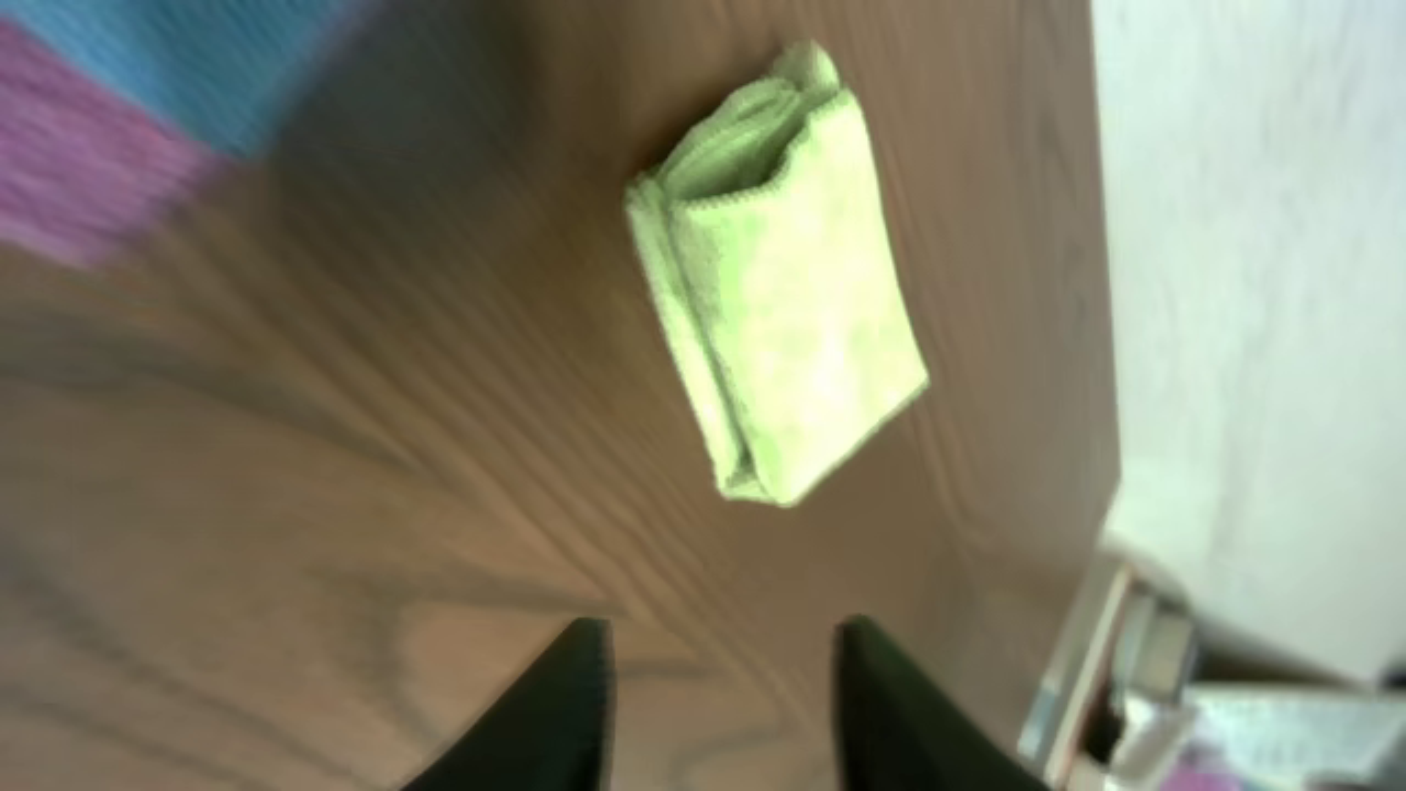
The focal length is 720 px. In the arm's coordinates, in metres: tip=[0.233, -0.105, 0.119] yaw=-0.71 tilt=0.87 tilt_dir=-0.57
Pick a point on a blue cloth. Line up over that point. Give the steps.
Blue cloth: pixel (203, 58)
Spot straight below the gripper: (303, 411)
Gap right in the picture ≈ -0.022 m
Gap up in the picture ≈ 0.075 m
Picture right, in the arm's axes = (cos(yaw), sin(yaw)) = (cos(-0.71), sin(-0.71)) = (0.758, -0.652)
Picture up, in the arm's axes = (-sin(yaw), cos(yaw)) = (0.652, 0.758)
Move = gap right · picture right + gap up · picture up = -0.022 · (0.758, -0.652) + 0.075 · (0.652, 0.758) = (0.032, 0.071) m
Target = tip + move = (0.233, -0.105) + (0.032, 0.071) = (0.265, -0.034) m
Length of the move = √(0.032² + 0.071²) = 0.078 m
Lined up before moving (within 0.02 m)? 0.078 ≥ 0.02, so no
